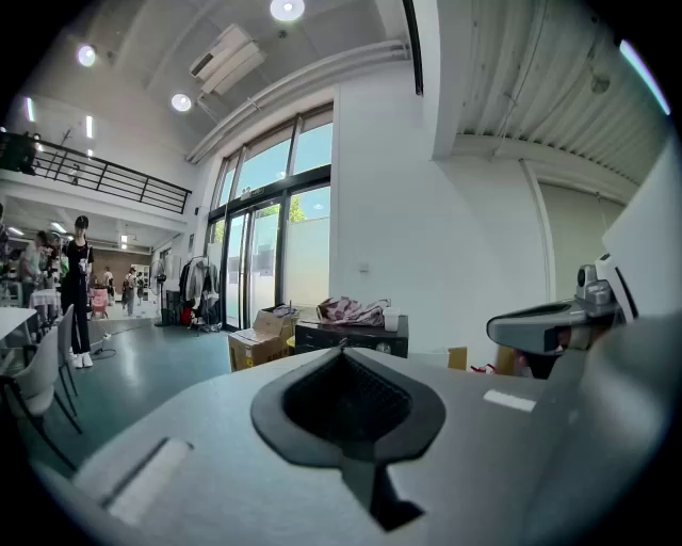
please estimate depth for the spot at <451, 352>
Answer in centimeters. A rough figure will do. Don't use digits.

one hundred seventeen centimetres

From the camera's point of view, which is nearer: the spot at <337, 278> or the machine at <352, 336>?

the machine at <352, 336>

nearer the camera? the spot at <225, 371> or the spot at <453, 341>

the spot at <453, 341>

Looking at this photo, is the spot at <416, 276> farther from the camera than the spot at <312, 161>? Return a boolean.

false

